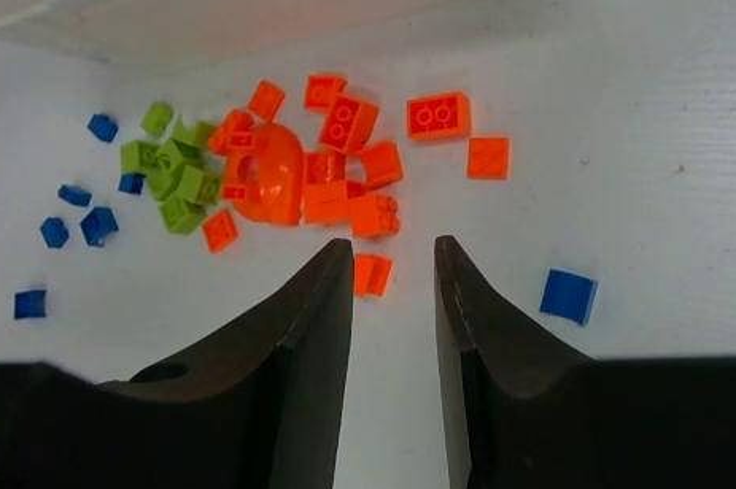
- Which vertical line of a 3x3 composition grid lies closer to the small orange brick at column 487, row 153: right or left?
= right
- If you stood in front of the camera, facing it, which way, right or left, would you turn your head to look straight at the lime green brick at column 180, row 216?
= right
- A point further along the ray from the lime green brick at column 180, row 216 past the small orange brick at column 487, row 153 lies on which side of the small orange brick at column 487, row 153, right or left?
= right
